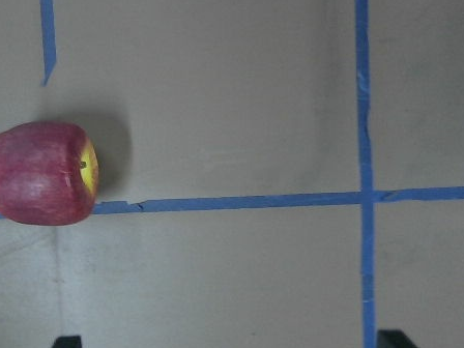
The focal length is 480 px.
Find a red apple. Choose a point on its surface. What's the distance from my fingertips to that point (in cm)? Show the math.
Where the fingertips would meet: pixel (226, 343), depth ≈ 16.0 cm
Red apple: pixel (41, 167), depth ≈ 31.9 cm
Forward = object depth - fingertip depth = 31.9 - 16.0 = 15.9 cm
Right of the fingertips ≈ -11.0 cm
Down from the fingertips ≈ -5.9 cm
Distance = sqrt(forward^2 + right^2 + down^2) = sqrt(15.9^2 + (-11.0)^2 + (-5.9)^2) = 20.2 cm
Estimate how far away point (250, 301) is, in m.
0.391
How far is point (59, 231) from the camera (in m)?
0.392
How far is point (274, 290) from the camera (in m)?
0.389
